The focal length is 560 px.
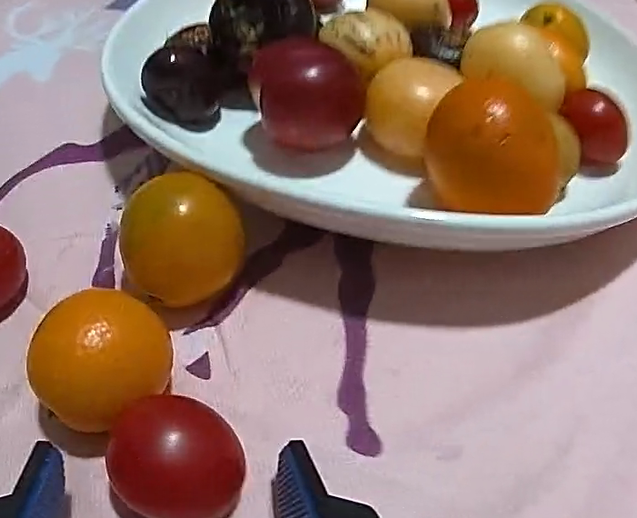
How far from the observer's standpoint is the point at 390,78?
192 mm

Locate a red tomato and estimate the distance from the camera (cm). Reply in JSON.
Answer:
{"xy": [174, 461], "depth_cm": 11.0}

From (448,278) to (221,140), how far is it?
98 mm

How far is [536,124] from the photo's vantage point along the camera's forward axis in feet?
0.501

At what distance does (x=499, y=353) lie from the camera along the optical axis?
0.156 metres

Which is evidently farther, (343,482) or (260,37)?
(260,37)

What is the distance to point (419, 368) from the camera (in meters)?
0.152

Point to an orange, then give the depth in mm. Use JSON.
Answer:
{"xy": [99, 359], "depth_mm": 119}

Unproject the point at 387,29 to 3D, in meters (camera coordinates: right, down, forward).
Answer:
(0.031, -0.089, 0.207)

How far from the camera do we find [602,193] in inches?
7.46

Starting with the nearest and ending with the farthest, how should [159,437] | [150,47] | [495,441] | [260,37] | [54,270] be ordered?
[159,437] < [495,441] < [54,270] < [260,37] < [150,47]

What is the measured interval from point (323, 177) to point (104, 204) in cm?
8.1

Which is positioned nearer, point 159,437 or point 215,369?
point 159,437

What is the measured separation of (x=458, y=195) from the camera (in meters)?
0.160

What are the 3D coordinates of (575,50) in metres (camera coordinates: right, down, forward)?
(0.125, -0.097, 0.230)

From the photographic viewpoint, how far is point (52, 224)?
0.189 m

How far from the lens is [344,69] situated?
182 millimetres

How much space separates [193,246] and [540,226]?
0.093 metres

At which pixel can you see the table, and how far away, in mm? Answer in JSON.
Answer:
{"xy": [533, 423], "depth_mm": 140}

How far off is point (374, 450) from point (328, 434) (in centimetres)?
1.3
